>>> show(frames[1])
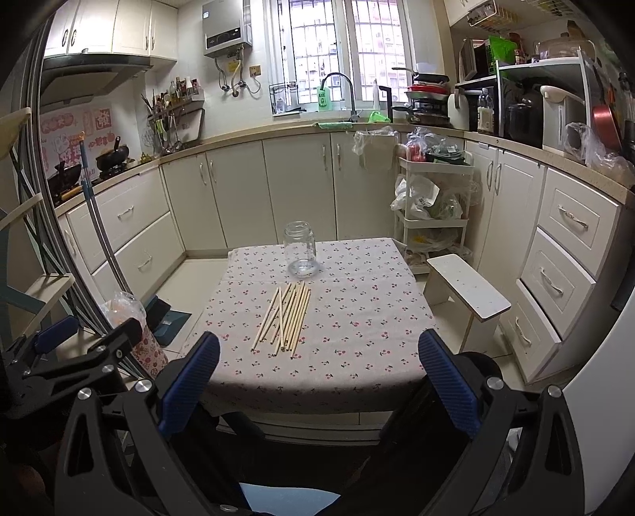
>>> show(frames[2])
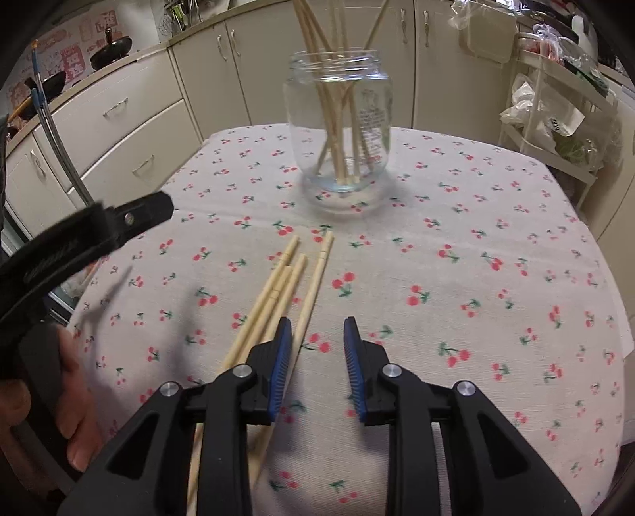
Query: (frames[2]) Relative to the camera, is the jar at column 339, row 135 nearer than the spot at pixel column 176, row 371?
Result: No.
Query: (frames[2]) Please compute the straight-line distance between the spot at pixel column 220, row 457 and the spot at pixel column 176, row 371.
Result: From the spot at pixel column 220, row 457 to the spot at pixel column 176, row 371 it is 0.10 metres.
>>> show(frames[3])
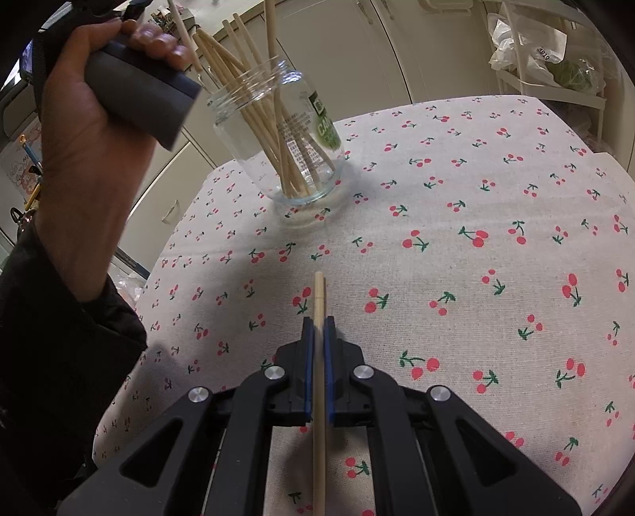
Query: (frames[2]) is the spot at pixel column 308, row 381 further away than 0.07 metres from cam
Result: Yes.
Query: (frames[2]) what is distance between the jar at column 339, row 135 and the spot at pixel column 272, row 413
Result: The vector from the jar at column 339, row 135 to the spot at pixel column 272, row 413 has a length of 0.17 metres.
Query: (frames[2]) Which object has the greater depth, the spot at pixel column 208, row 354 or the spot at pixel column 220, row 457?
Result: Out of the spot at pixel column 208, row 354 and the spot at pixel column 220, row 457, the one further from the camera is the spot at pixel column 208, row 354.
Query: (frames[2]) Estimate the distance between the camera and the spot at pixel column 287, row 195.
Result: Along the camera's viewing axis, the spot at pixel column 287, row 195 is 0.21 metres out.
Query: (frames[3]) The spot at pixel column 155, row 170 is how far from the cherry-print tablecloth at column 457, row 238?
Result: In the real scene, the cherry-print tablecloth at column 457, row 238 and the spot at pixel column 155, row 170 are separated by 1.32 metres, point to point.
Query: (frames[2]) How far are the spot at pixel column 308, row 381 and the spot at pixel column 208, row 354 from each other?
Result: The real-world distance between the spot at pixel column 308, row 381 and the spot at pixel column 208, row 354 is approximately 0.06 metres.
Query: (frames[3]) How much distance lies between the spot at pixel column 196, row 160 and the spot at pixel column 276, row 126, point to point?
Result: The distance from the spot at pixel column 196, row 160 to the spot at pixel column 276, row 126 is 1.32 metres.
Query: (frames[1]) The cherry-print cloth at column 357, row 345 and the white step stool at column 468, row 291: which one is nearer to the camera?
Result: Between the white step stool at column 468, row 291 and the cherry-print cloth at column 357, row 345, the nearer to the camera turns out to be the cherry-print cloth.
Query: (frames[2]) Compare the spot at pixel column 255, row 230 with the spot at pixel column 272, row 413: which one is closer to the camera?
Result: Of the spot at pixel column 255, row 230 and the spot at pixel column 272, row 413, the one in front from the camera's view is the spot at pixel column 272, row 413.
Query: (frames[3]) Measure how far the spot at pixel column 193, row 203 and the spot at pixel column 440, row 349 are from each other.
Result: The spot at pixel column 193, row 203 and the spot at pixel column 440, row 349 are 0.37 metres apart.
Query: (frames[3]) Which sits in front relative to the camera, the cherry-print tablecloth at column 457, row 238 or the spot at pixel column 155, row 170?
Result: Between the cherry-print tablecloth at column 457, row 238 and the spot at pixel column 155, row 170, the one that comes first in depth is the cherry-print tablecloth at column 457, row 238.
